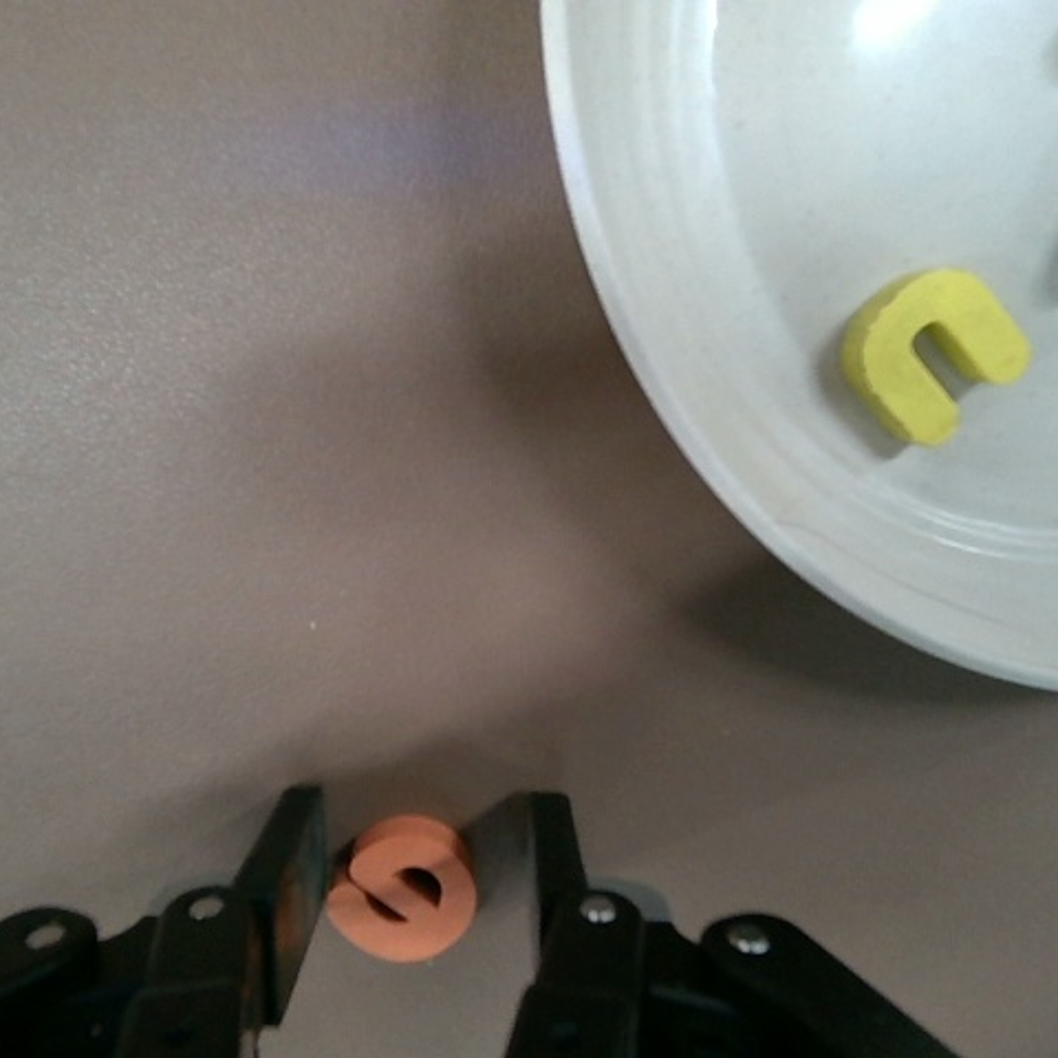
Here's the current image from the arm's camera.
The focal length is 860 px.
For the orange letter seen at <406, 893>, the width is 0.9 inches.
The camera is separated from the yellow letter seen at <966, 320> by 5.2 inches.
